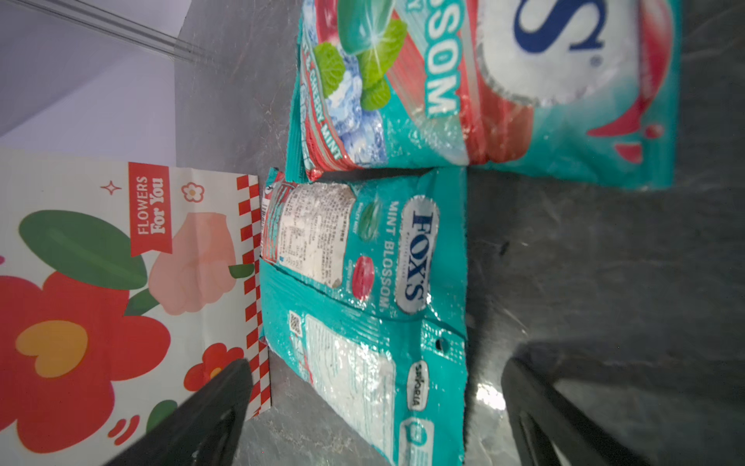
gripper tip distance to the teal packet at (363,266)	3.8 cm.
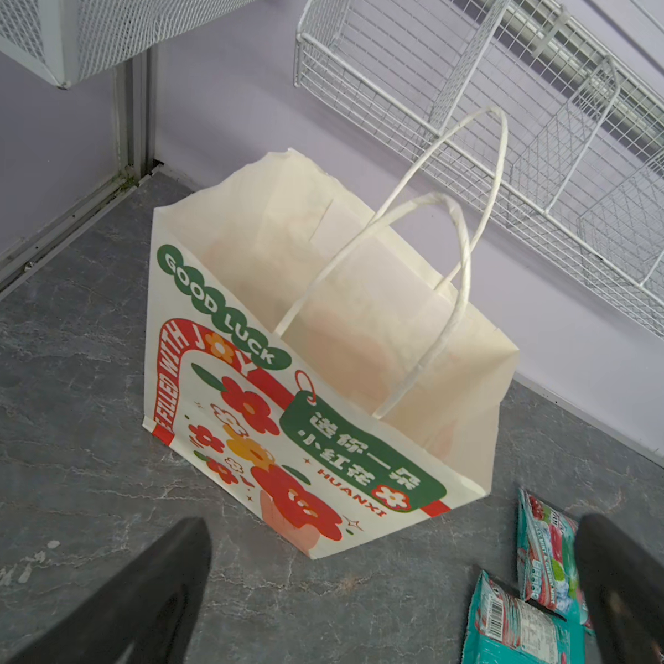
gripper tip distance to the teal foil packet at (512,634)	42.9 cm.
